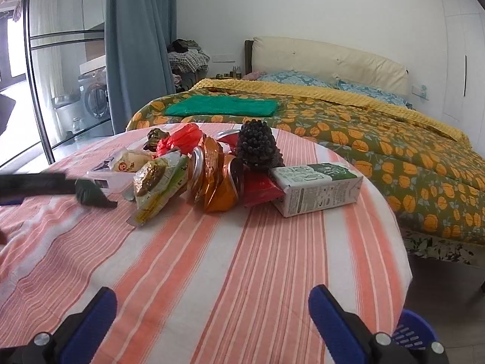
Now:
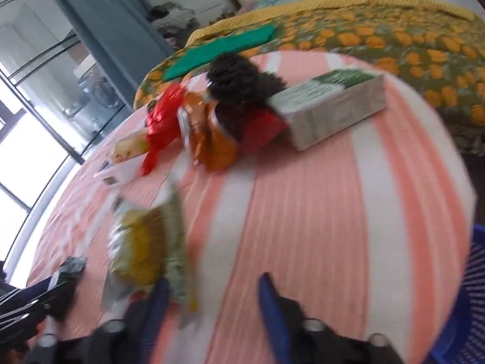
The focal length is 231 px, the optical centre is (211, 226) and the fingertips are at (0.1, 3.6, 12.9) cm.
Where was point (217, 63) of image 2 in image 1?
[250, 127]
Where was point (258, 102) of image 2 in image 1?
[265, 169]
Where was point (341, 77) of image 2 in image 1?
[332, 171]
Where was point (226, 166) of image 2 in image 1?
[221, 209]
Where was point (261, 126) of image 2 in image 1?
[260, 188]
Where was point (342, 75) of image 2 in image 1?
[332, 169]
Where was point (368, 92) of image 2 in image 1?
[347, 187]
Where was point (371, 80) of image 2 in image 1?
[353, 179]
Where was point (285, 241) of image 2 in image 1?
[262, 286]
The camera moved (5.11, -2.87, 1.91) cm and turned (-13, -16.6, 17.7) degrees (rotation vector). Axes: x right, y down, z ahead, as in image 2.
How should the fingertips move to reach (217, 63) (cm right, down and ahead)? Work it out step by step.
In image 1: (250, 127)
Lens distortion: large, but it mostly cancels out here
Corrected for the turn = (250, 127) rotated by (13, 16.6, -17.7) degrees = (285, 24)
Shift in x = 285 − 217 = 68 px
Pixels from centre = 285 − 211 = 74 px
Depth = (focal length × move right − pixels from centre × move ahead) / shift = (231 × 5.11 − 74 × 1.91) / 68 = (1180.41 − 141.34) / 68 = 1039.07 / 68 = 15.3 cm
Right of the camera ≈ 0.4 cm
Down from the camera ≈ -13.2 cm
Offset = (right, down, depth) − fingertips = (0.4, -13.2, 15.3) − (0.1, 3.6, 12.9) = (0.3, -16.8, 2.4) cm
Between the fingers? no
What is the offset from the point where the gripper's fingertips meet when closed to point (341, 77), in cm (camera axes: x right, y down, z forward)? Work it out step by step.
In image 1: (332, 171)
Lens distortion: too large to triangulate
Estimated depth ≈ 15.3 cm
Right of the camera ≈ 11.9 cm
Down from the camera ≈ -13.6 cm
Offset = (right, down, depth) − fingertips = (11.9, -13.6, 15.3) − (0.1, 3.6, 12.9) = (11.8, -17.2, 2.4) cm
Between the fingers? no
